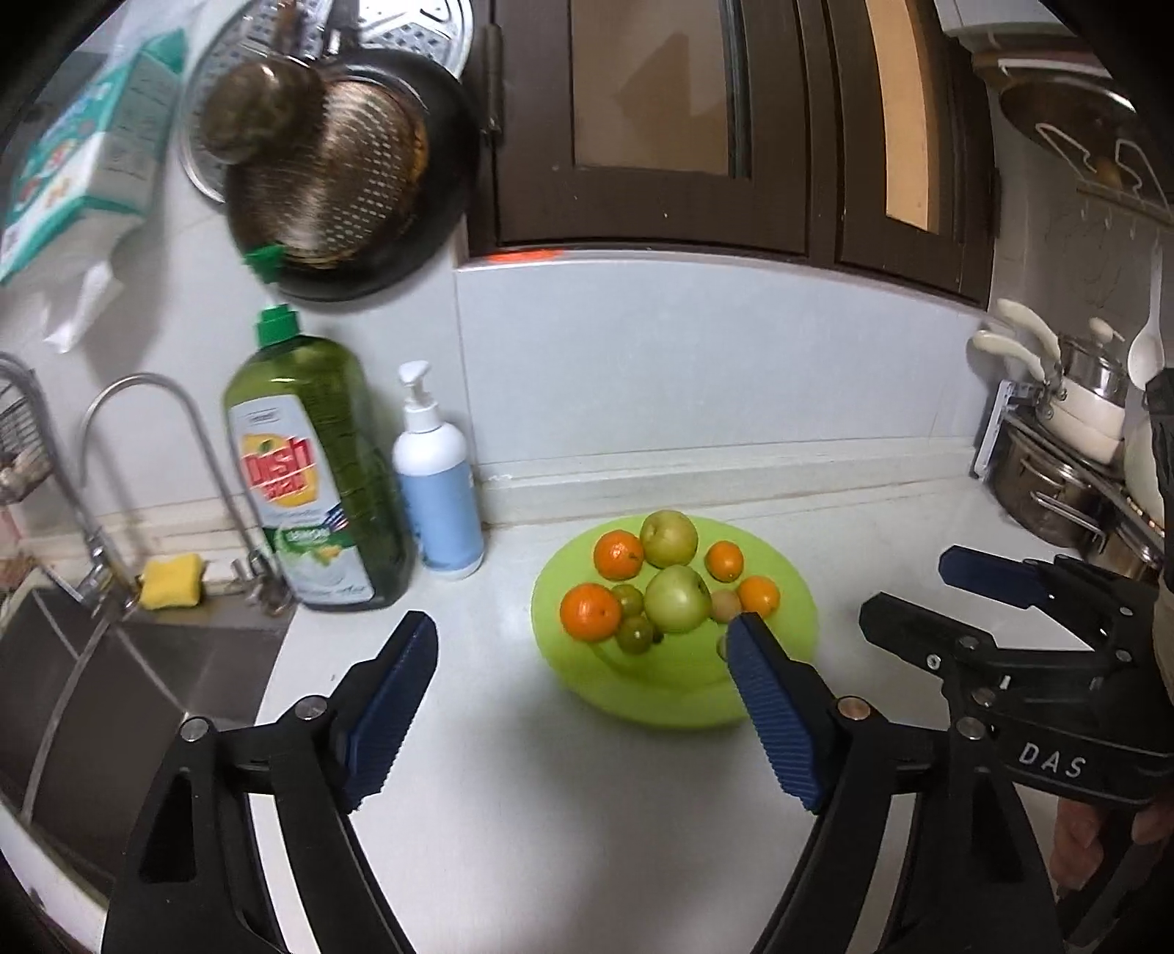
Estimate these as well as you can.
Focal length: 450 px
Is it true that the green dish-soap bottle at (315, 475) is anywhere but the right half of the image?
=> yes
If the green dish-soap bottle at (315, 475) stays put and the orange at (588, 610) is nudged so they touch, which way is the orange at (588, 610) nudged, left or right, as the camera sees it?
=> left
